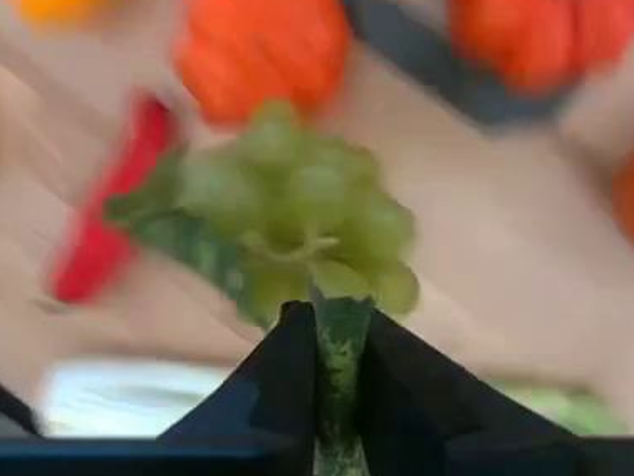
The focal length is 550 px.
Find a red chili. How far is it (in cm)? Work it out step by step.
Position in the image: (98, 253)
Edge pixels: (79, 302), (157, 99)
Apparent span = sqrt((157 - 79)**2 + (302 - 99)**2) = 217 px
True span ~ 11.9 cm
Distance = focal length * true span / apparent span = 550 * 11.9 / 217 = 30.2 cm
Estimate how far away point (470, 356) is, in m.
0.284
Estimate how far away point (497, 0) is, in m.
0.188
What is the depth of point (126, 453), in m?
0.034
